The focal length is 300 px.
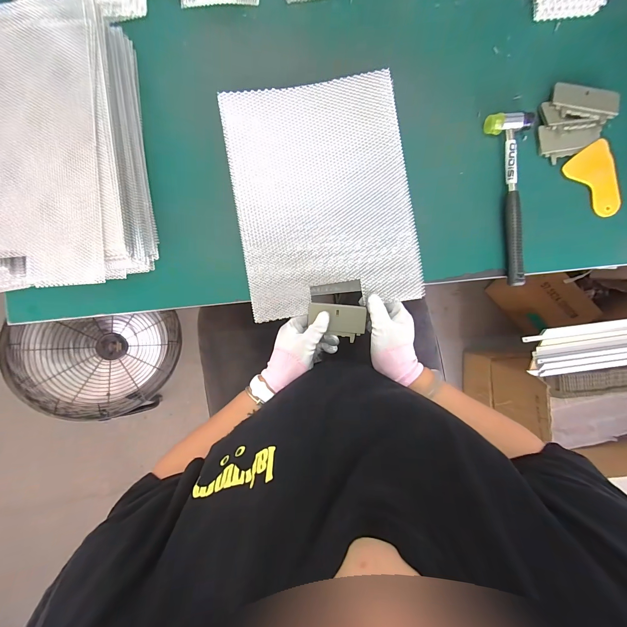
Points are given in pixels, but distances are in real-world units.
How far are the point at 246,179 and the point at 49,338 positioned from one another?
2.549 feet

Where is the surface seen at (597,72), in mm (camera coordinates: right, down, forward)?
(417, -353, 440)

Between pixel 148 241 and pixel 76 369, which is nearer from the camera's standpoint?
pixel 148 241

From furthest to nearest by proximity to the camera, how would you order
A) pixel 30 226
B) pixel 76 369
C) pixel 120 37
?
pixel 76 369 → pixel 120 37 → pixel 30 226

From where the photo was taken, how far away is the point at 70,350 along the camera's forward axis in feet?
2.761

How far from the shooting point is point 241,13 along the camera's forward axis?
0.447 meters

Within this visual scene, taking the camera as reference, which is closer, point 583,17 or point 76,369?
point 583,17

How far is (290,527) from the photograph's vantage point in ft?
0.697

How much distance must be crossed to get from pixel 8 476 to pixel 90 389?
3.168ft

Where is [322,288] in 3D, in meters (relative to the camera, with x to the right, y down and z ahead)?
(0.014, -0.038, 0.449)

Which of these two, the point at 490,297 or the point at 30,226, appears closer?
the point at 30,226

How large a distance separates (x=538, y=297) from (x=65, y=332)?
1.457 meters

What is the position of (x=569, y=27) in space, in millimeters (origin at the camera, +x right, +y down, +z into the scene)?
(370, -414, 434)

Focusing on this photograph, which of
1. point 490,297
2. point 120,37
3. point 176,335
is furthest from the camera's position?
point 490,297

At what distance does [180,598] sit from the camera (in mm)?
186

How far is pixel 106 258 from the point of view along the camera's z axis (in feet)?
1.261

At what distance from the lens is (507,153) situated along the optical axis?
42.7 centimetres

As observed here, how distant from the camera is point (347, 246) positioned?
44.2 centimetres

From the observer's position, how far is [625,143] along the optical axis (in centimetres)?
43.2

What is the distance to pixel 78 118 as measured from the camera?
0.381m

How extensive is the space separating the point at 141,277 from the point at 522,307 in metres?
1.196

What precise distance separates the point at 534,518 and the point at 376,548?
10.9 cm

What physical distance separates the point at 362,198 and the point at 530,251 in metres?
0.287
